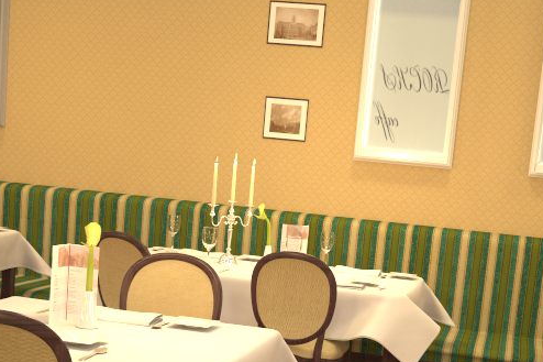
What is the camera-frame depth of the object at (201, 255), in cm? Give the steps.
Edges: (173, 252), (221, 257)
Physical size parallel to the image plane ≈ 29.7 cm
Size in the image = √((221 - 173)² + (257 - 252)²) = 48 px
Focal length ≈ 970 px
Distance = focal length · physical size / size in the image = 970 · 29.7 / 48 = 600.2 cm
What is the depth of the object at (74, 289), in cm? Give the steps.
Edges: (77, 244), (73, 324)
Physical size parallel to the image plane ≈ 28.1 cm
Size in the image = √((77 - 73)² + (324 - 244)²) = 80 px
Distance = focal length · physical size / size in the image = 970 · 28.1 / 80 = 340.7 cm
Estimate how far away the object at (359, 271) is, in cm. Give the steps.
Edges: (332, 270), (381, 272)
Physical size parallel to the image plane ≈ 29.2 cm
Size in the image = √((381 - 332)² + (272 - 270)²) = 49 px
Distance = focal length · physical size / size in the image = 970 · 29.2 / 49 = 578.0 cm
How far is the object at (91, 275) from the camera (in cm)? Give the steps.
Edges: (92, 222), (86, 329)
Physical size parallel to the image plane ≈ 36.6 cm
Size in the image = √((92 - 86)² + (329 - 222)²) = 107 px
Distance = focal length · physical size / size in the image = 970 · 36.6 / 107 = 331.8 cm
